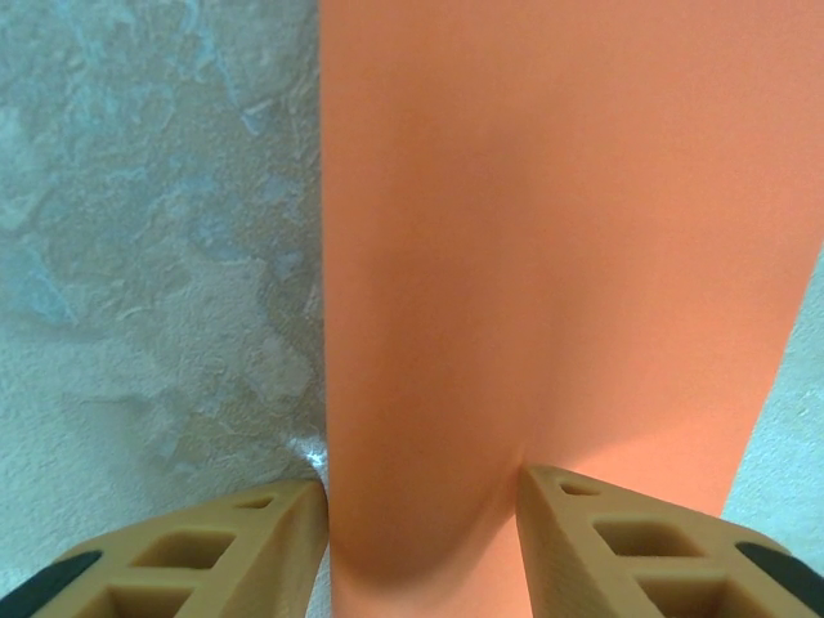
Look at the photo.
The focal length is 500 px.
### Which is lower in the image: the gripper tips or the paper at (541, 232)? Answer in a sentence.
The gripper tips are lower in the image.

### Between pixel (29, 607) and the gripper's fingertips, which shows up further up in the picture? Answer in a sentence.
In the picture, the gripper's fingertips appear further up.

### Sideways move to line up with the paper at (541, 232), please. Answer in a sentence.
Lining my fingers up with the paper at (541, 232) takes a sideways move of 1.9 cm right.

